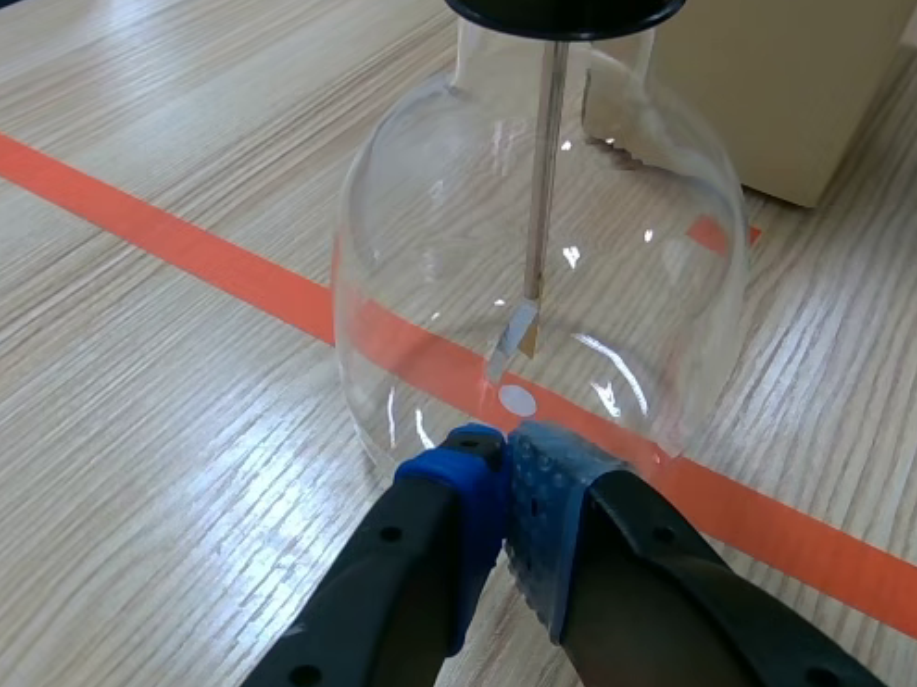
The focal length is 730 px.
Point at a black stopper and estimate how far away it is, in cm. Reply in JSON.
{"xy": [543, 4], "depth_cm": 10.8}
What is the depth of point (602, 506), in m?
0.110
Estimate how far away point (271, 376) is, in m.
0.220
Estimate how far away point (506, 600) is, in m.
0.175
